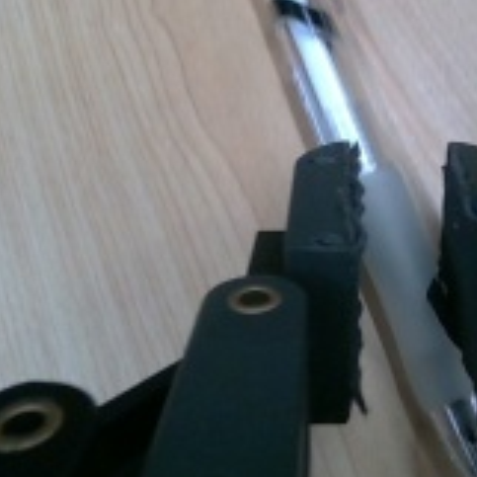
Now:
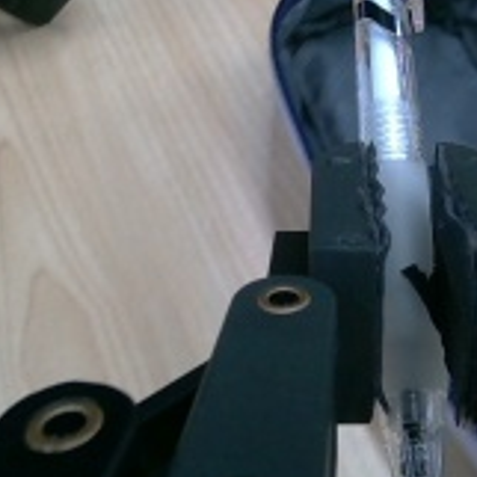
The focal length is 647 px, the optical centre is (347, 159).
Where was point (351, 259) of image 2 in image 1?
on the gripper
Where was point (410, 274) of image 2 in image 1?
moved
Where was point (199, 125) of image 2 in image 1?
out of view
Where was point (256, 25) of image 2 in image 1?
out of view
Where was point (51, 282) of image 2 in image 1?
out of view
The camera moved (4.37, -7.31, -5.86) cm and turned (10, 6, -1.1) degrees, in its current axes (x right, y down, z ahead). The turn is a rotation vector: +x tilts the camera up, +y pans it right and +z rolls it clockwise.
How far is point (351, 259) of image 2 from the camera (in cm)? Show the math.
In image 1: it moves with the camera, so can't triangulate
Estimated depth ≈ 7.5 cm
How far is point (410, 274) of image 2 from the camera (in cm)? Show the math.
In image 1: it moved, so can't triangulate
Estimated depth ≈ 9.1 cm
